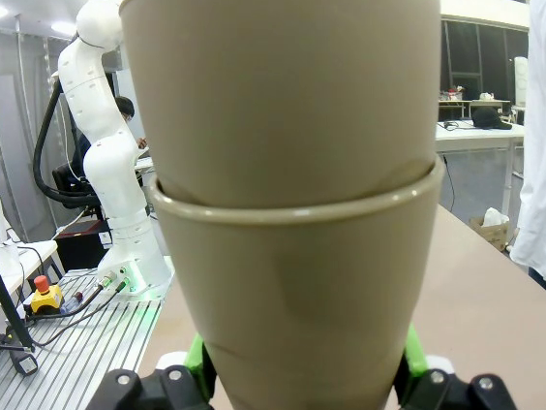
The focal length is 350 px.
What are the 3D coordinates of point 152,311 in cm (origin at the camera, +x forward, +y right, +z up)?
(76.7, -28.9, -25.1)

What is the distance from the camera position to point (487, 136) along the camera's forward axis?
164.3 centimetres

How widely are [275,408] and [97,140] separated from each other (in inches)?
30.56

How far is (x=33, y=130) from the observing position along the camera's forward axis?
3.698m

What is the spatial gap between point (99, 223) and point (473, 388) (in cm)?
258.5

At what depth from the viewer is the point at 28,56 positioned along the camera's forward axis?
346.1cm

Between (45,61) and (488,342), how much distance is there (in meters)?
5.489

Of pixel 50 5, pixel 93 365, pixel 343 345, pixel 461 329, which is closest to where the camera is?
pixel 343 345

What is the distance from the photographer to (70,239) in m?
2.063

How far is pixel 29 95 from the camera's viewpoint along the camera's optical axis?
3587 millimetres

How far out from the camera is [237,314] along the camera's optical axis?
76mm

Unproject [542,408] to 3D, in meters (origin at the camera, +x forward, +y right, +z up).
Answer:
(0.233, 0.278, -0.208)

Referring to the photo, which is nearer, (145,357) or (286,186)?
(286,186)

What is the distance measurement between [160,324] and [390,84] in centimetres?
52.2

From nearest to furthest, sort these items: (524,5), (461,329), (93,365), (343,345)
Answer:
1. (343,345)
2. (461,329)
3. (93,365)
4. (524,5)

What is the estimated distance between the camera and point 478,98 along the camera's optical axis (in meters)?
6.072

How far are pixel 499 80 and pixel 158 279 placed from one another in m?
7.564

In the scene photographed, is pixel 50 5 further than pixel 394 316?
Yes

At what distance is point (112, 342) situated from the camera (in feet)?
2.177

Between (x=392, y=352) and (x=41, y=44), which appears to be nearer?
(x=392, y=352)

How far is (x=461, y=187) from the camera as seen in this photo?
294.7cm

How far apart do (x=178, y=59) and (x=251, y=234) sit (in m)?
0.034

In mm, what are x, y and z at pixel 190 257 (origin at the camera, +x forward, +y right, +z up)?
(75, -18, -11)
